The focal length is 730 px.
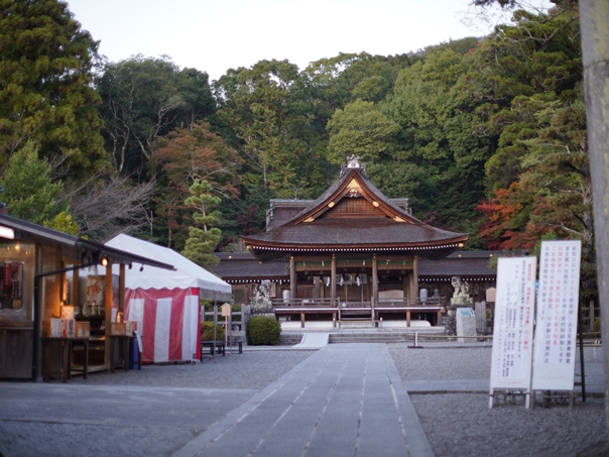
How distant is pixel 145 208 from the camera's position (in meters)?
46.0

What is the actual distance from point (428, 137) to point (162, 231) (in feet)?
62.0

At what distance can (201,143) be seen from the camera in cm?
4671

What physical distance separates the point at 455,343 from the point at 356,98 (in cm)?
3586

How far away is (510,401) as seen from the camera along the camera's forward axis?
334 inches

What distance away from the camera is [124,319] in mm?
14272

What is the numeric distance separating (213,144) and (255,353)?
28.4 meters

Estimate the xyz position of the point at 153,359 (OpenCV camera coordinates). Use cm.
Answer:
(-326, 284, 1580)

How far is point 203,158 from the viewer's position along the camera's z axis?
149 feet

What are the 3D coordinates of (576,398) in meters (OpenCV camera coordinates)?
(3.26, 2.05, 8.72)

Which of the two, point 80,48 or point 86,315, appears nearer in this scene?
point 86,315

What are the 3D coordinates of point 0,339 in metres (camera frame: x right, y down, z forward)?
(-4.69, 1.71, 11.27)

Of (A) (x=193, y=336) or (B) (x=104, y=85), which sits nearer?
(A) (x=193, y=336)

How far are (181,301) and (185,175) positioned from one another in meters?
30.5

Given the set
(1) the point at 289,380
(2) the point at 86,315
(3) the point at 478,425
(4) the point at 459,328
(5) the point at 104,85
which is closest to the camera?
(3) the point at 478,425

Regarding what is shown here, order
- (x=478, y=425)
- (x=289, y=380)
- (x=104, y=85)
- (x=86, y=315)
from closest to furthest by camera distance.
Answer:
(x=478, y=425) < (x=289, y=380) < (x=86, y=315) < (x=104, y=85)

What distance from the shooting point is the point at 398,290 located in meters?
37.9

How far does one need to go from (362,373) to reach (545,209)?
22.0 meters

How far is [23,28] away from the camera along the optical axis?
115ft

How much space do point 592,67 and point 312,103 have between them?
5149cm

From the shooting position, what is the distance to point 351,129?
51349 mm

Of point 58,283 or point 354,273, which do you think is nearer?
point 58,283

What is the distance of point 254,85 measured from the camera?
177 feet
